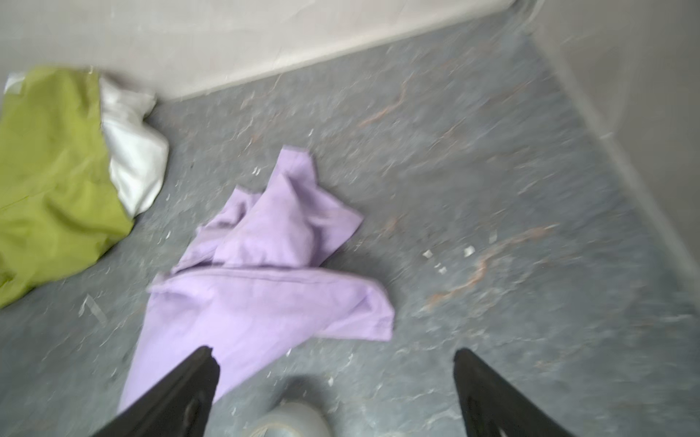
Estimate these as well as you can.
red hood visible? no
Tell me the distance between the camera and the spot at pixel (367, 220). Roughly 33.7 cm from the viewpoint.
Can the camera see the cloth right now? yes
